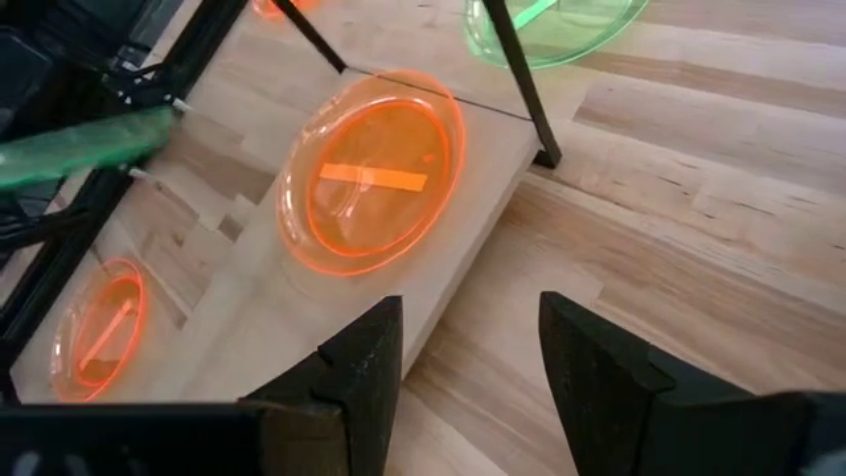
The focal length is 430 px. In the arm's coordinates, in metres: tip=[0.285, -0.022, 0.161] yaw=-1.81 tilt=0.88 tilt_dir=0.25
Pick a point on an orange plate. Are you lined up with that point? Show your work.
Orange plate: pixel (372, 173)
Spot straight below the gripper: (597, 370)
Error right in the picture ≈ -0.130 m
Error up in the picture ≈ 0.140 m
Picture right, in the arm's axes = (cos(yaw), sin(yaw)) = (cos(-1.81), sin(-1.81)) = (-0.237, -0.972)
Picture up, in the arm's axes = (-sin(yaw), cos(yaw)) = (0.972, -0.237)
Move = error right * picture right + error up * picture up = -0.130 * (-0.237, -0.972) + 0.140 * (0.972, -0.237) = (0.167, 0.093) m
Target = tip + move = (0.285, -0.022) + (0.167, 0.093) = (0.452, 0.071) m
Length of the move = sqrt(0.167^2 + 0.093^2) = 0.191 m
Lined up (within 0.02 m)? 0.191 >= 0.02, so no
